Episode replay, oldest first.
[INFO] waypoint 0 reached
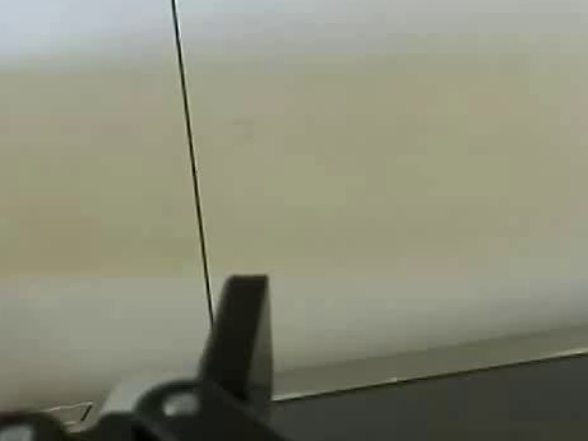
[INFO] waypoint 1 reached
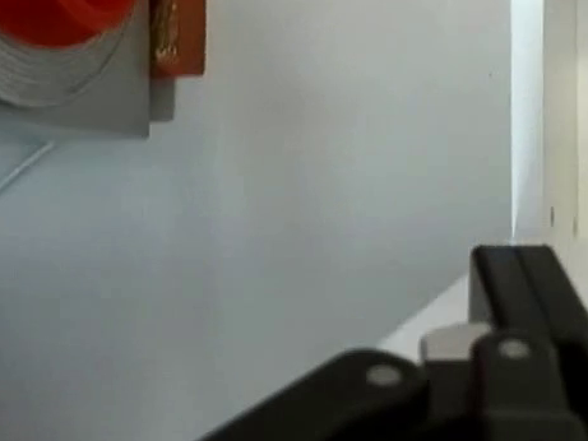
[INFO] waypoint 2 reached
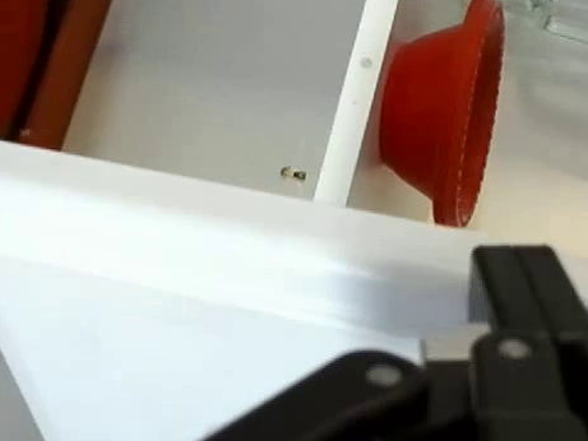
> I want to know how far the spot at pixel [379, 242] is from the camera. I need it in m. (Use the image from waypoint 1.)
~0.906 metres
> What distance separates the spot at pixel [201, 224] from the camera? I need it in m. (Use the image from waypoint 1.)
~0.970 metres
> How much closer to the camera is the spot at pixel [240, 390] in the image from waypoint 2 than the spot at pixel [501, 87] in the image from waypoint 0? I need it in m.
0.326 metres
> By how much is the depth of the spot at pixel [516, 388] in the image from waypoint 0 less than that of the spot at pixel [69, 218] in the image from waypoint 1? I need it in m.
0.559 metres
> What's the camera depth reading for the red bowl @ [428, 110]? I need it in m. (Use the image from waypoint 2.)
~0.541 metres
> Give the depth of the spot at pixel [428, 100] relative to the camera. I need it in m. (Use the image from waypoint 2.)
~0.540 metres
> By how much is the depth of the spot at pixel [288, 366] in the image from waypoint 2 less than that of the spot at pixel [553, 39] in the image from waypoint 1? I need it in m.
0.396 metres
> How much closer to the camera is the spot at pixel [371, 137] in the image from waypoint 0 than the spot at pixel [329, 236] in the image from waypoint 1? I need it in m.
0.378 metres
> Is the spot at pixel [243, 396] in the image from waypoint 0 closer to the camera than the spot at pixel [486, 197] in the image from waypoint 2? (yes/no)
yes
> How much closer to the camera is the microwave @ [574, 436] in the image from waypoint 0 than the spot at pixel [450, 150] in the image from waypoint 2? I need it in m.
0.143 metres
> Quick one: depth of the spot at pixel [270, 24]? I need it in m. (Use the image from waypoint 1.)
~0.949 metres
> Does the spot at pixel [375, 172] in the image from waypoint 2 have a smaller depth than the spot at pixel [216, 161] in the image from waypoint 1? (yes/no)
yes
